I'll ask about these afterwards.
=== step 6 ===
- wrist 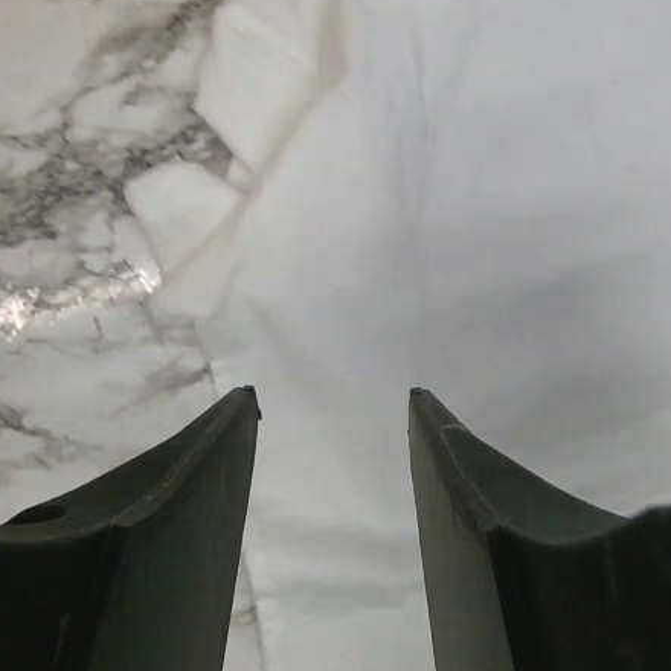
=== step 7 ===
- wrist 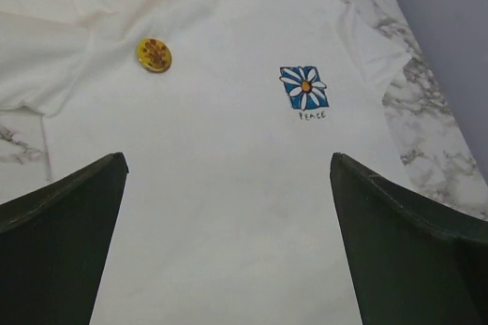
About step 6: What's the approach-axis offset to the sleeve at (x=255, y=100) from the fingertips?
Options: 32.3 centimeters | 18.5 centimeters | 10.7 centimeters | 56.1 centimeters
18.5 centimeters
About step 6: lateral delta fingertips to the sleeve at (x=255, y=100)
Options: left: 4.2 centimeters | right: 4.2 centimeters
left: 4.2 centimeters
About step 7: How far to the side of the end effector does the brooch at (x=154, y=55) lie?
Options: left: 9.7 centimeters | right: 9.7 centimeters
left: 9.7 centimeters
